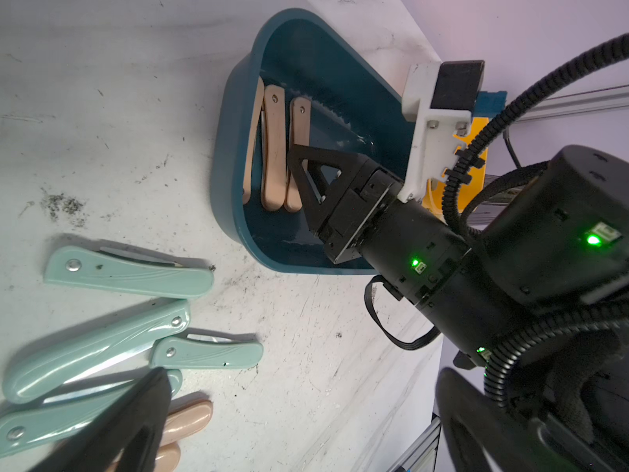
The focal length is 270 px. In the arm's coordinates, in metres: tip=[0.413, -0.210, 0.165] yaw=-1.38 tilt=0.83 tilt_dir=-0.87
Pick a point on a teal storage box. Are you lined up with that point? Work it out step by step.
Teal storage box: pixel (300, 58)
Going straight down, the gripper lands at: (178, 293)
Error right in the image ≈ 0.091 m
Error up in the image ≈ 0.171 m
Image right, in the arm's axes = (cos(yaw), sin(yaw)) = (cos(-1.38), sin(-1.38)) = (0.190, -0.982)
Image up, in the arm's axes = (-sin(yaw), cos(yaw)) = (0.982, 0.190)
Move = error right × image right + error up × image up = 0.091 × (0.190, -0.982) + 0.171 × (0.982, 0.190) = (0.185, -0.057) m
New position = tip + move = (0.413, -0.210) + (0.185, -0.057) = (0.598, -0.267) m
Distance to move = √(0.185² + (-0.057)²) = 0.194 m
Lined up (within 0.02 m)? 0.194 ≥ 0.02, so no
